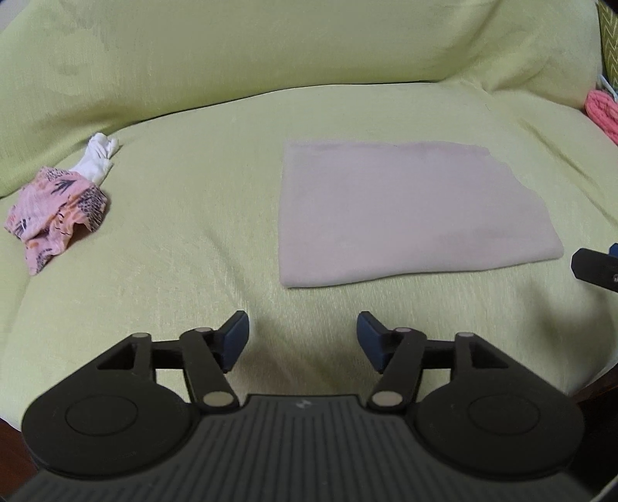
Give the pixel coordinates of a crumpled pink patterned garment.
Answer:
(54, 212)

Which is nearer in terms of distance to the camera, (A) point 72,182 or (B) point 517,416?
(B) point 517,416

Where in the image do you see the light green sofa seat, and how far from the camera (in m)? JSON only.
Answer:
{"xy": [185, 232], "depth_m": 0.263}

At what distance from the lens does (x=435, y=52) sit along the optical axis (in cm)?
45.8

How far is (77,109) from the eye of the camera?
1.335 ft

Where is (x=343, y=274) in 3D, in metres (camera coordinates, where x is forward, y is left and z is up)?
(0.209, -0.028, -0.020)

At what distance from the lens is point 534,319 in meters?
0.173

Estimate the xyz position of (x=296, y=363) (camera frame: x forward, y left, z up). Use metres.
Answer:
(0.175, 0.006, -0.076)

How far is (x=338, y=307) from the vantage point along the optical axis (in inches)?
7.87

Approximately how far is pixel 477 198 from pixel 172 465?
0.308 metres

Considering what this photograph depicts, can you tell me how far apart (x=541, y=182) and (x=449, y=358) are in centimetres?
37.0

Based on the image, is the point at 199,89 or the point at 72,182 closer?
the point at 72,182

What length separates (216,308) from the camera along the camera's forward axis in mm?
206

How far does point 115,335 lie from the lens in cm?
19.1

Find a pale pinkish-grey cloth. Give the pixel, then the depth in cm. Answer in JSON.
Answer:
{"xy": [410, 212], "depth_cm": 24.3}

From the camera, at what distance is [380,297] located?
0.201 metres

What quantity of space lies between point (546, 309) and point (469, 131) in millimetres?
311

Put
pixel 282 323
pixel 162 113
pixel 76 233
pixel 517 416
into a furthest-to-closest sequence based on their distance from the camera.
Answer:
pixel 162 113
pixel 76 233
pixel 282 323
pixel 517 416

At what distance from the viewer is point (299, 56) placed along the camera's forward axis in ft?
1.494

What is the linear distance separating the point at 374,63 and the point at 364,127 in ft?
0.738
